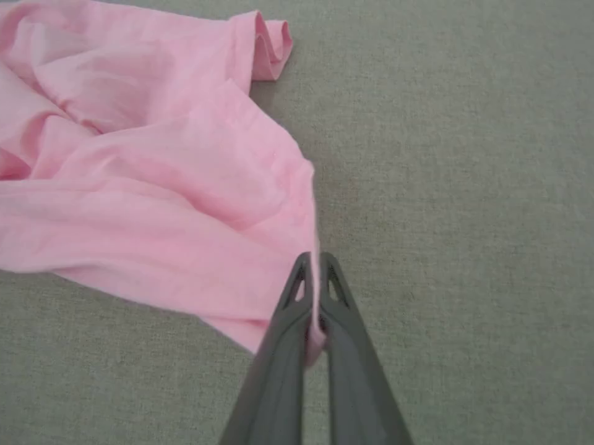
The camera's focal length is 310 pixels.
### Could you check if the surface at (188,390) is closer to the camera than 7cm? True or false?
false

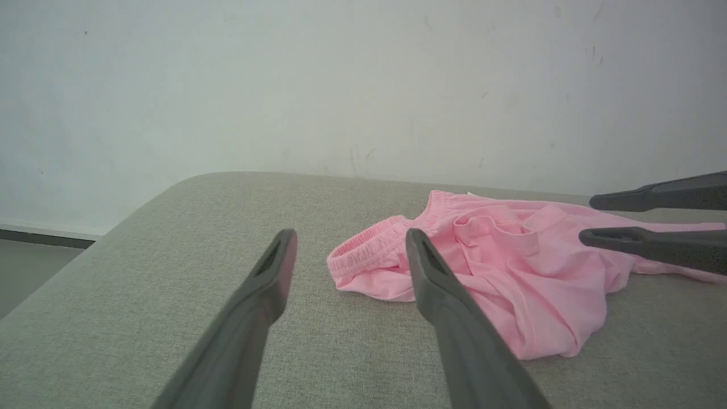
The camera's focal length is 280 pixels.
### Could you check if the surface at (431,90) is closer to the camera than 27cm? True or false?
false

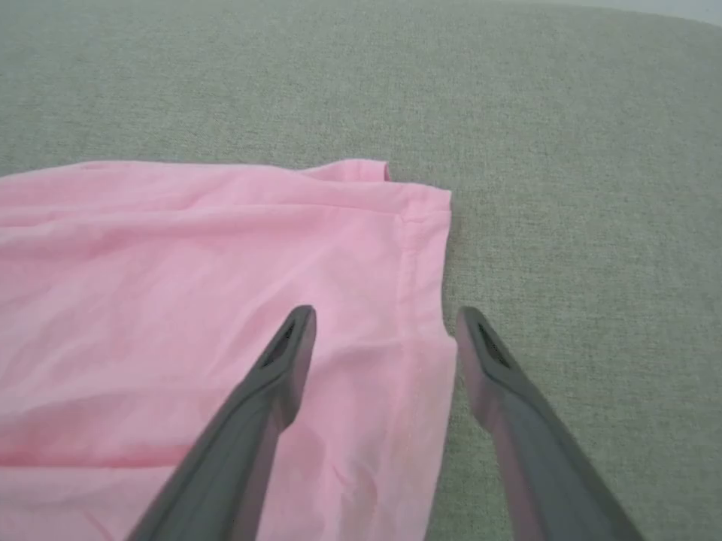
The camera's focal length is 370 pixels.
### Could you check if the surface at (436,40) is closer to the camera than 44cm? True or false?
true

